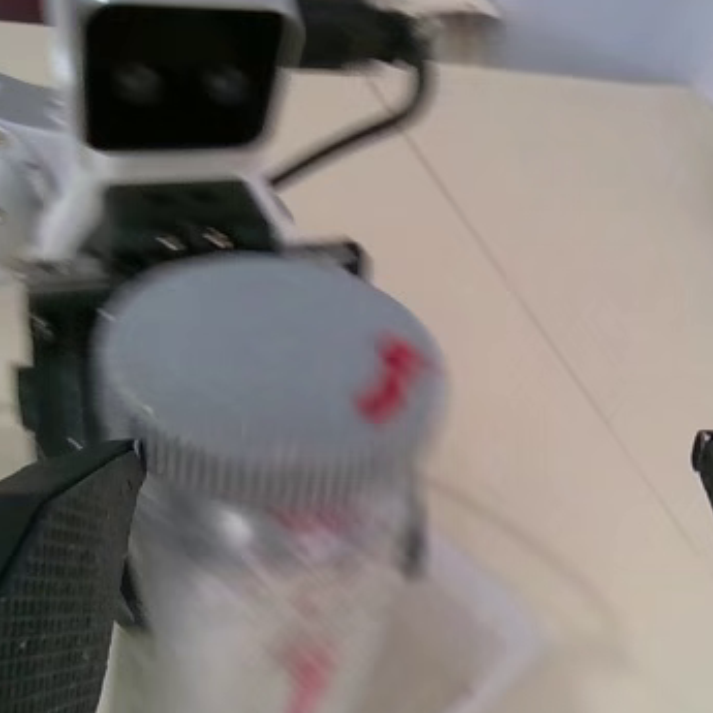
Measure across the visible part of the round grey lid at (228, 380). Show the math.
Physical span: about 4.8 cm
Edge pixels: (98, 380), (441, 380)
Span in the image = 441 - 98 = 343 px
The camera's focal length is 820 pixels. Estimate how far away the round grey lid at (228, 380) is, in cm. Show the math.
Distance = focal length * physical span / span in the image = 820 * 4.8 / 343 = 11.5 cm
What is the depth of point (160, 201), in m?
0.178
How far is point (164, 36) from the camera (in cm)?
15.2
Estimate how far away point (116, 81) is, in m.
0.158
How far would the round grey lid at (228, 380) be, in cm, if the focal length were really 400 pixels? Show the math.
Distance = focal length * physical span / span in the image = 400 * 4.8 / 343 = 5.6 cm
